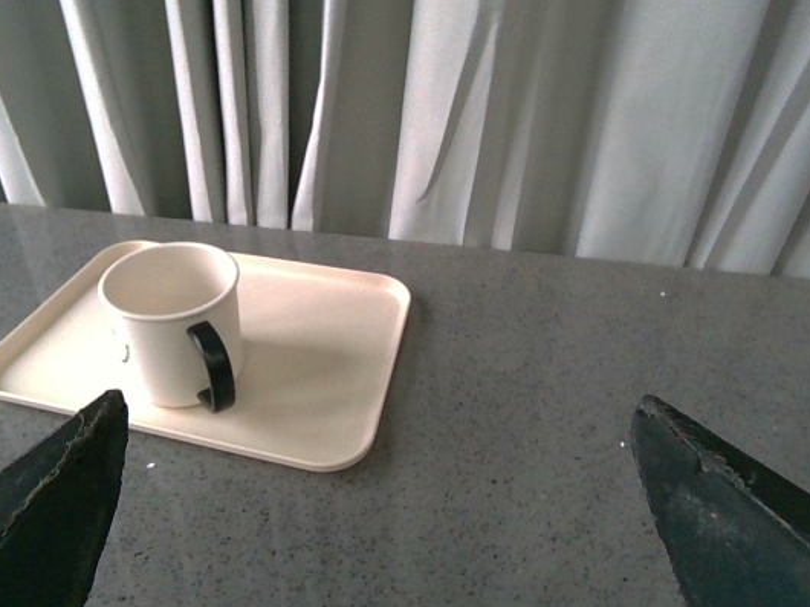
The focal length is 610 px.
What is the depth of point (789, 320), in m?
0.523
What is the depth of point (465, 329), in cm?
51.2
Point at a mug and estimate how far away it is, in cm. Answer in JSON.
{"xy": [168, 294], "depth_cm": 46.5}
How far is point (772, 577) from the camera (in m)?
0.072
